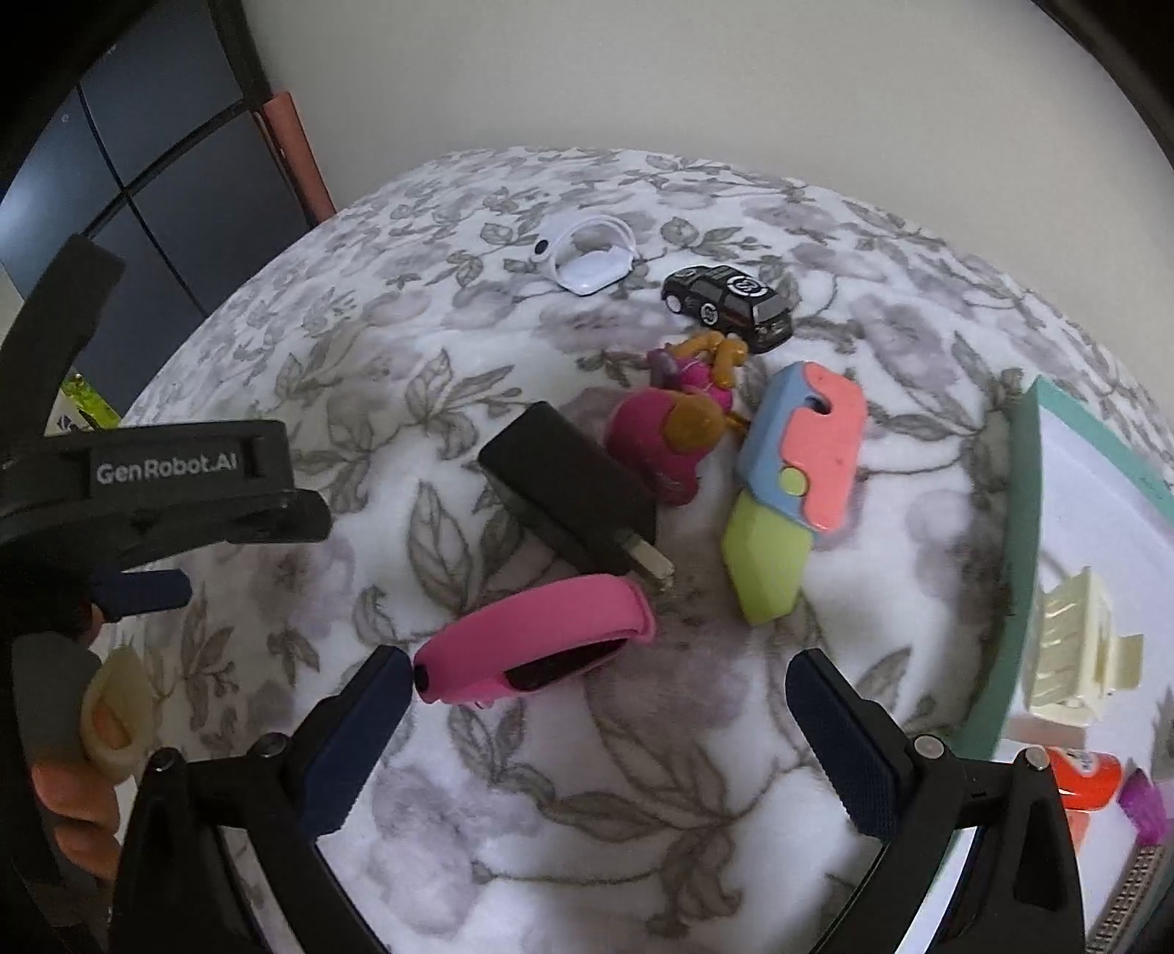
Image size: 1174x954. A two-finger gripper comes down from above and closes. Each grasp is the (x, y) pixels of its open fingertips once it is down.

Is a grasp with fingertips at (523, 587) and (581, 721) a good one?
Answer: Yes

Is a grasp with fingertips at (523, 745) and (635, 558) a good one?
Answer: No

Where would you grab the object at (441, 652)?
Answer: [[498, 579], [596, 737]]

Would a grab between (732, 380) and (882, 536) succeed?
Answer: Yes

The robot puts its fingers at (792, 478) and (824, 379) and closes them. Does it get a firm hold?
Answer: No

